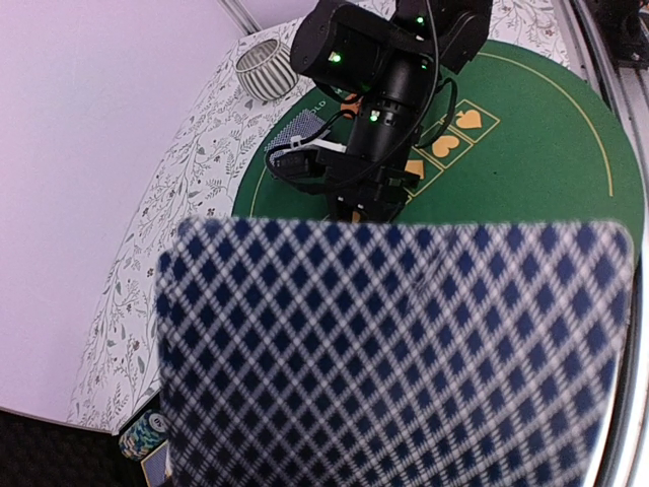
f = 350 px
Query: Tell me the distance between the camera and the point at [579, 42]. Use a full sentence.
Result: Looking through the camera, the point at [579, 42] is about 0.308 m away.
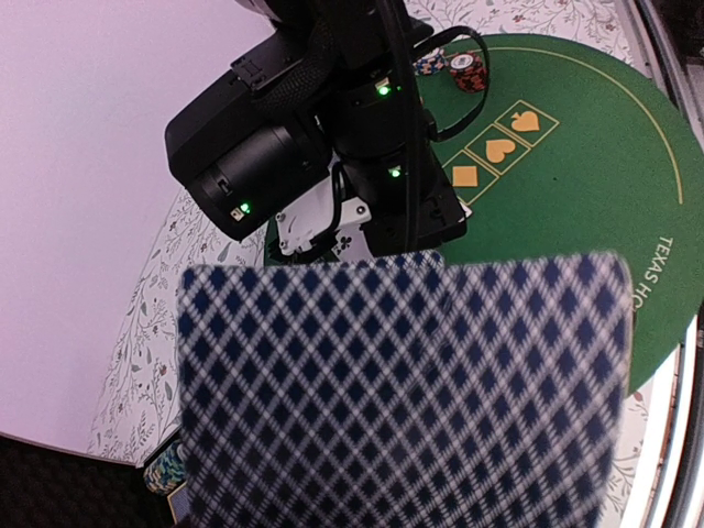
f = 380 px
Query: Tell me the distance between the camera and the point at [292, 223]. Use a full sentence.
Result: Looking through the camera, the point at [292, 223] is about 0.262 m away.
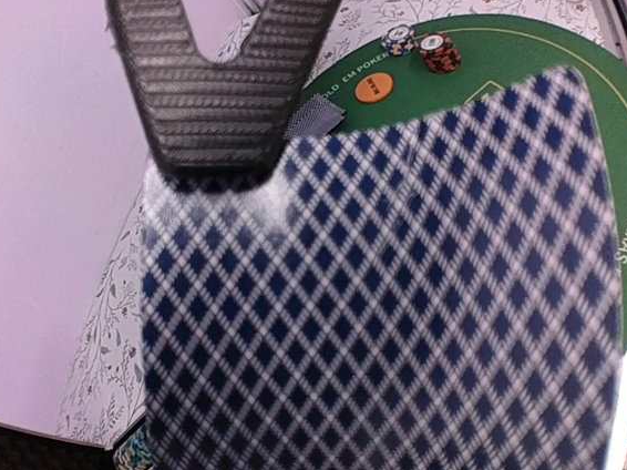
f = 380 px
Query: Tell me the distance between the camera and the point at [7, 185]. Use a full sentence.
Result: Looking through the camera, the point at [7, 185] is about 0.438 m away.
